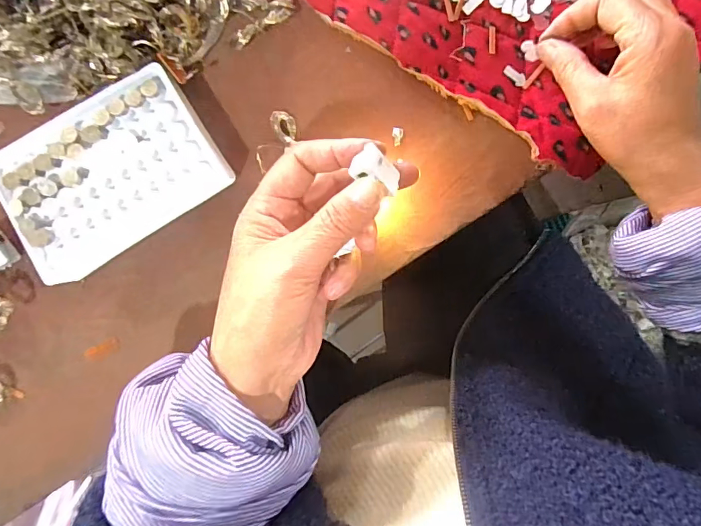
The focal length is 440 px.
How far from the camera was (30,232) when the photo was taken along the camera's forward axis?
0.977 feet

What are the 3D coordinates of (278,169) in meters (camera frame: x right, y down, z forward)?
(-0.039, -0.054, 0.248)

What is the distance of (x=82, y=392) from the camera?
0.33 m

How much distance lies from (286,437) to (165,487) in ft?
0.20

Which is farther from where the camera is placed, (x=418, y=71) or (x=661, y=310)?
(x=418, y=71)

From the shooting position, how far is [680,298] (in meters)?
0.25

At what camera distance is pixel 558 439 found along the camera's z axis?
9.16 inches

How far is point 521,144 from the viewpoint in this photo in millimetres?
298

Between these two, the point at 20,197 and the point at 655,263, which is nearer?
the point at 655,263

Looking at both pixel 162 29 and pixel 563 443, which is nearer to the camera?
pixel 563 443

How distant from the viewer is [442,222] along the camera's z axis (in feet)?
1.01

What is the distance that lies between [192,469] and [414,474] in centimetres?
14.3

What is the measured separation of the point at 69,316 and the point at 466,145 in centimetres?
30.4

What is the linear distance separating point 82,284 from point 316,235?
0.655ft

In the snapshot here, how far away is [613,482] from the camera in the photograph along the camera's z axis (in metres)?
0.20

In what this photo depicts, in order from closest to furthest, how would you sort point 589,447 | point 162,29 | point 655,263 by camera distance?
point 589,447
point 655,263
point 162,29

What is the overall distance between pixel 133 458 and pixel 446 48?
31.5cm

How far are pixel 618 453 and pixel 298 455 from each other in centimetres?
16.8

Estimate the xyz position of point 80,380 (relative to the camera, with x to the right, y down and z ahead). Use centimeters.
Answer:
(-18.3, 7.8, 32.9)

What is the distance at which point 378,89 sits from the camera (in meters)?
0.31

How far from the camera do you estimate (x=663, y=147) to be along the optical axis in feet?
0.75

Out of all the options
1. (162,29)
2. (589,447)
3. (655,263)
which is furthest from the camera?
(162,29)

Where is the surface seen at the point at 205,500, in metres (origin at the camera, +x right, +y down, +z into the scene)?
(-0.069, 0.115, 0.237)
